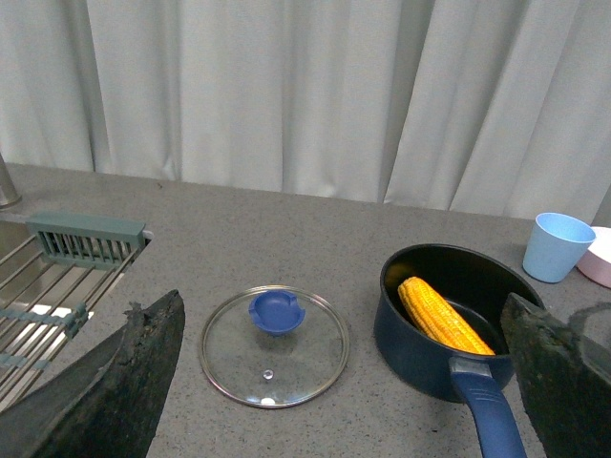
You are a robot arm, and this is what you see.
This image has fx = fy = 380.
> Give your best guess for how wide the lid at (265, 367) is.
A) 6.6 in
B) 3.6 in
A)
> How far does the lid at (265, 367) lie from the point of view of this shot?
A) 16.0 in
B) 32.3 in
A)
> What size is the light blue cup along its longest edge?
A) 8.0 in
B) 1.0 in
C) 4.1 in
D) 2.0 in
C)
